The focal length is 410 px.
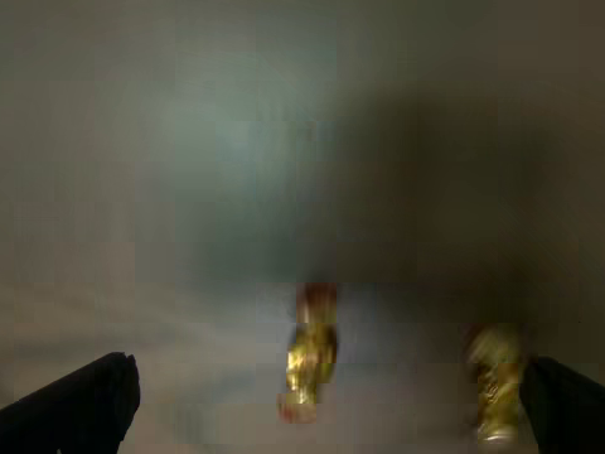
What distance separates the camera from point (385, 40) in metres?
0.166

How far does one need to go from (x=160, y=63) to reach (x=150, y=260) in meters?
0.085

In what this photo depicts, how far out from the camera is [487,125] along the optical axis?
166 mm

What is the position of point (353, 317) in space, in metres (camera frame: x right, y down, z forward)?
(0.023, 0.040, 0.184)

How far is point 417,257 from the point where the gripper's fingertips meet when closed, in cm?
9.0

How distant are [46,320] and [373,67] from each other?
7.39 inches

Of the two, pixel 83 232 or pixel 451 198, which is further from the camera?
pixel 83 232

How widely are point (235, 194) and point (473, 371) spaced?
0.133m

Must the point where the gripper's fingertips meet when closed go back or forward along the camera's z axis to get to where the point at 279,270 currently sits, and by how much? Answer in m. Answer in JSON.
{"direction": "forward", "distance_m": 0.086}

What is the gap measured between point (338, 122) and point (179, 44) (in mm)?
74

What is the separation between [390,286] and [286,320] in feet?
0.162

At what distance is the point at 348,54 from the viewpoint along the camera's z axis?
0.169m

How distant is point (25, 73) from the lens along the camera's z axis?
0.187 meters

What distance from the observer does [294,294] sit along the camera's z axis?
186 millimetres

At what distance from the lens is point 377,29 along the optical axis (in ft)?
0.544

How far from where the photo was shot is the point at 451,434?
0.608ft

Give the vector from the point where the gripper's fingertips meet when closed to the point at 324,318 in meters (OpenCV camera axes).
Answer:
(0.002, 0.010, 0.086)

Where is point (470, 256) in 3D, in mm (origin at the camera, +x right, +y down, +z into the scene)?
(73, 13, 173)

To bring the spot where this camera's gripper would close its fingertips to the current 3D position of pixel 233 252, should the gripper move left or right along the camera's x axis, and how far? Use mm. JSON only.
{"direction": "left", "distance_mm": 38}

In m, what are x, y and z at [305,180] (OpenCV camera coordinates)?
(0.002, -0.020, 0.178)

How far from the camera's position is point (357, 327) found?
184 mm

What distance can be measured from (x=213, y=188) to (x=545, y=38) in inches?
5.93

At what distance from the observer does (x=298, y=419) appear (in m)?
0.194

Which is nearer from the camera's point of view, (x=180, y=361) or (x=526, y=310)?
(x=526, y=310)
